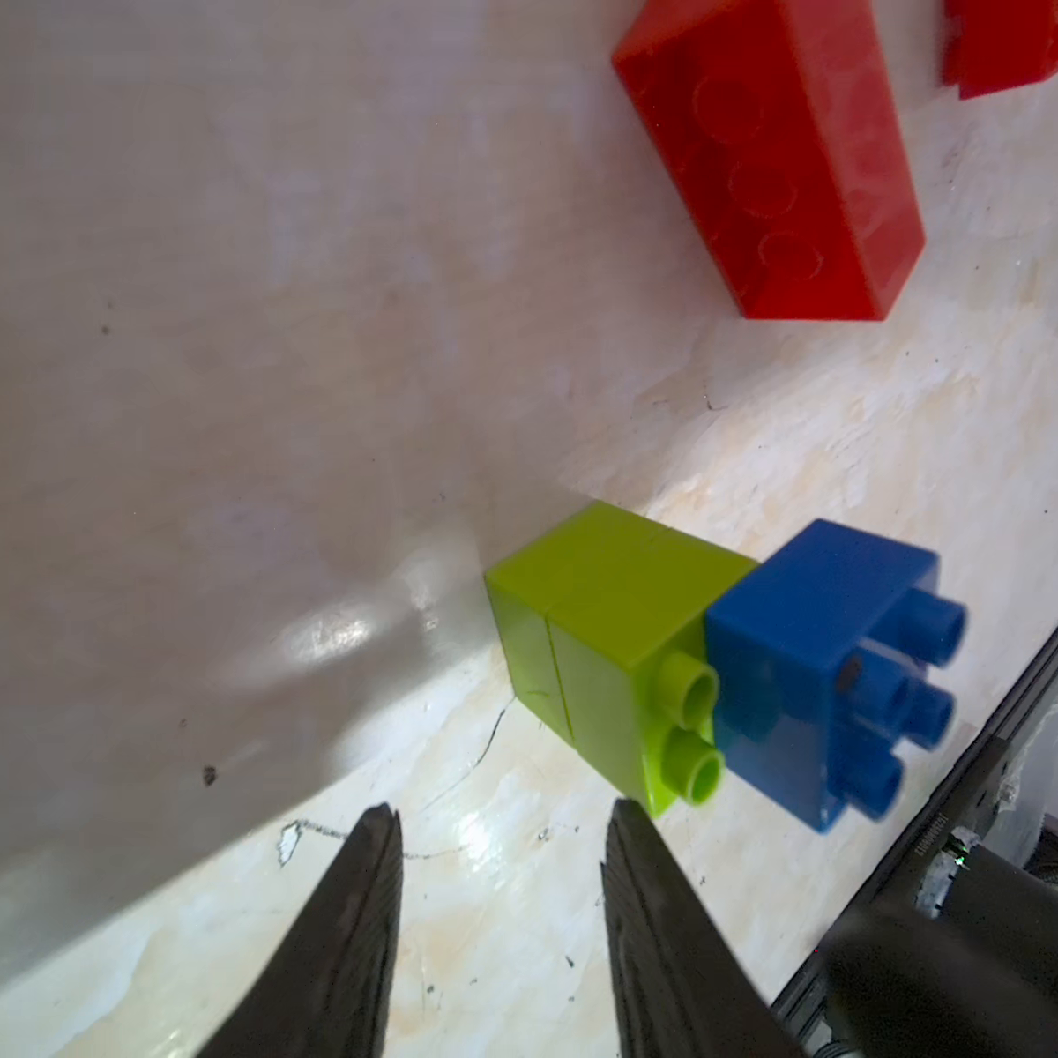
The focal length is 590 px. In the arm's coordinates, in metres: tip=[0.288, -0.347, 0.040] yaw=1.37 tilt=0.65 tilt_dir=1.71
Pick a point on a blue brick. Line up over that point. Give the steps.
Blue brick: at (832, 629)
Going straight down, the gripper lands at: (418, 752)
Error right in the picture ≈ 0.038 m
Error up in the picture ≈ 0.036 m
Picture right, in the arm's axes = (cos(yaw), sin(yaw)) = (cos(1.37), sin(1.37)) = (0.199, 0.980)
Picture up, in the arm's axes = (-sin(yaw), cos(yaw)) = (-0.980, 0.199)
Move = error right × picture right + error up × picture up = 0.038 × (0.199, 0.980) + 0.036 × (-0.980, 0.199) = (-0.028, 0.044) m
Target = tip + move = (0.288, -0.347) + (-0.028, 0.044) = (0.260, -0.303) m
Distance to move = √((-0.028)² + 0.044²) = 0.052 m
Already lined up (within 0.02 m)? 0.052 ≥ 0.02, so no
